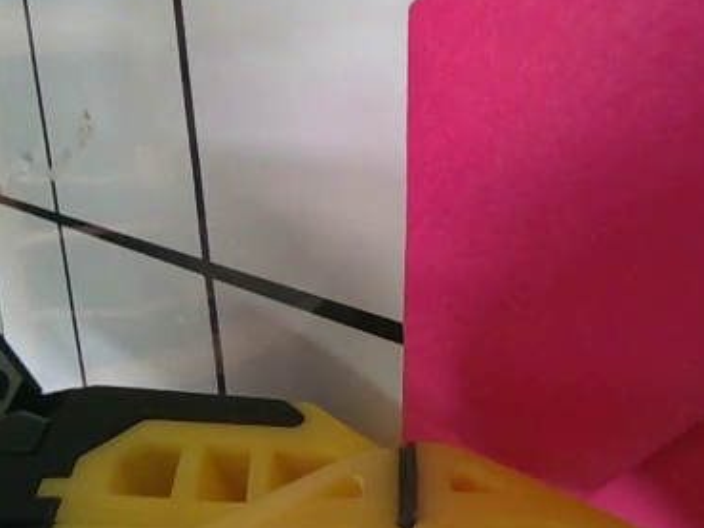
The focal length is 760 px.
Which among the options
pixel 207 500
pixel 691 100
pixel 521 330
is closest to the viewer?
pixel 691 100

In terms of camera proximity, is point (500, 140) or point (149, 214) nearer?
point (500, 140)

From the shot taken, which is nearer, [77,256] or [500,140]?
[500,140]

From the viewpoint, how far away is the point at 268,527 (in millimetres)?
73

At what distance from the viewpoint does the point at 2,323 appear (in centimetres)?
34.1

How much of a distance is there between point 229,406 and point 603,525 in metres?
0.07

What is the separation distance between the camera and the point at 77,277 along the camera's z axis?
0.820ft

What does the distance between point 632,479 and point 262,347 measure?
9.1 cm

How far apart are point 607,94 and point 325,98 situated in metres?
0.06

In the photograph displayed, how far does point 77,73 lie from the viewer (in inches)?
8.36

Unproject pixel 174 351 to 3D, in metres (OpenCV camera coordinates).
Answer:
(-0.046, 0.023, 0.202)

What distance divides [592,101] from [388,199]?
46 mm

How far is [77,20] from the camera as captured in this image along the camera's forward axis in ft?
0.67

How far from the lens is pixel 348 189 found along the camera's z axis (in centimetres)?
12.9

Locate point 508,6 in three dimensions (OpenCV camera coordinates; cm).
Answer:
(1.9, -3.1, 8.8)

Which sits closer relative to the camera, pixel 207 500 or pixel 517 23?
pixel 517 23

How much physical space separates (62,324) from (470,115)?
0.22 metres

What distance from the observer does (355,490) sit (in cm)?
8.2

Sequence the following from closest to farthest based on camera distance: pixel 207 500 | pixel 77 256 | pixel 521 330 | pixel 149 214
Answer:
pixel 521 330
pixel 207 500
pixel 149 214
pixel 77 256

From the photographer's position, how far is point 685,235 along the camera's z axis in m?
0.08

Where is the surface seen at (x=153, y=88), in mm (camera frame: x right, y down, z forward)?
(-47, -42, 178)

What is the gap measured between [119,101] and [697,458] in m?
0.16

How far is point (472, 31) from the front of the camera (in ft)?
0.30
